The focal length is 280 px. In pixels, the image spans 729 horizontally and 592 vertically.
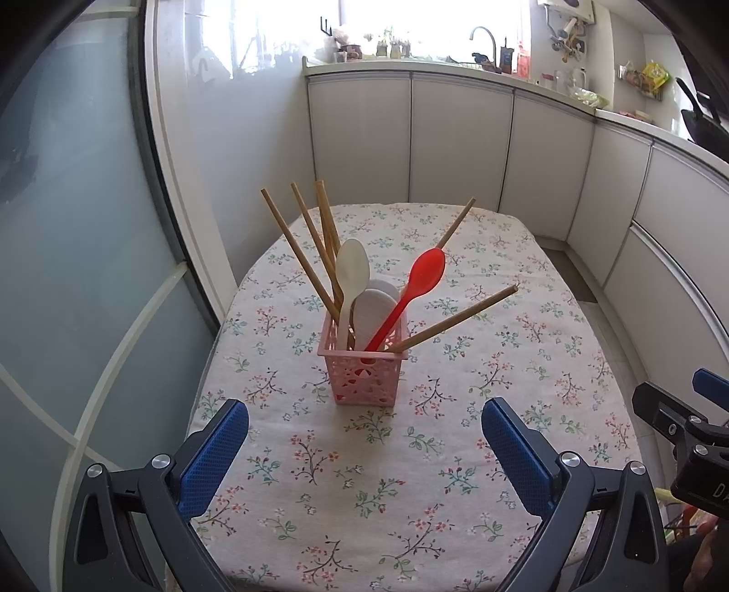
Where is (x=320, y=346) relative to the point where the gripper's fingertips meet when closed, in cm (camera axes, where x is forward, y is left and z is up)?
(11.5, 4.0, 1.1)

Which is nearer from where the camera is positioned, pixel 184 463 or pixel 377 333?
pixel 184 463

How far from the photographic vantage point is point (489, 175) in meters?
0.979

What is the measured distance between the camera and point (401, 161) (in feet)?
3.303

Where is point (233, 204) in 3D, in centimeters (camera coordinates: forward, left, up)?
(58.0, 31.8, 27.8)

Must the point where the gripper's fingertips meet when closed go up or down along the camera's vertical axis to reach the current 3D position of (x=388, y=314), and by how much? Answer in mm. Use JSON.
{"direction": "up", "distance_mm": 39}

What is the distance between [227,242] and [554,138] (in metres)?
1.256

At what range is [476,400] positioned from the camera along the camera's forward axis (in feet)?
1.017

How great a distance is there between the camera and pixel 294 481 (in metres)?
0.246

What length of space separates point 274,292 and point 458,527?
16.80 inches

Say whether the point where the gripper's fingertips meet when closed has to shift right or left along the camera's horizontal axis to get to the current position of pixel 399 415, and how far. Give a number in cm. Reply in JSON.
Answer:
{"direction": "right", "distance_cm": 3.8}

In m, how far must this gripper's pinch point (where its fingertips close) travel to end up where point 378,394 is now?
0.165

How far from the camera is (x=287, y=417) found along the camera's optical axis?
301mm

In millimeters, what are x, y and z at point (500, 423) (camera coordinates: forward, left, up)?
(89, -49, -38)

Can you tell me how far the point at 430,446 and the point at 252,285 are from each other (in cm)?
36.9

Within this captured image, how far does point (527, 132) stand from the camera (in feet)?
2.634

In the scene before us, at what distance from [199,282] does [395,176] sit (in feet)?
3.185

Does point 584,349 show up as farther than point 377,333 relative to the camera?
Yes

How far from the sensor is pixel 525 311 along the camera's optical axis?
41.2 centimetres

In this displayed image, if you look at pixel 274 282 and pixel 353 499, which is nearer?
pixel 353 499

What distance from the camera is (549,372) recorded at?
32.9 cm

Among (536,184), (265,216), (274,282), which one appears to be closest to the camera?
(274,282)

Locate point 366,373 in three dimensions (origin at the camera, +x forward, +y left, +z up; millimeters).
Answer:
(261, 0, -51)

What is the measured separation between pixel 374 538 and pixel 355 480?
6.5 cm

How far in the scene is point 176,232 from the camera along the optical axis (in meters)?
0.278

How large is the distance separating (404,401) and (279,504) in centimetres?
18.0

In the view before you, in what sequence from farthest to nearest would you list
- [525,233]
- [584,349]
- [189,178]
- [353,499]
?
1. [525,233]
2. [584,349]
3. [189,178]
4. [353,499]
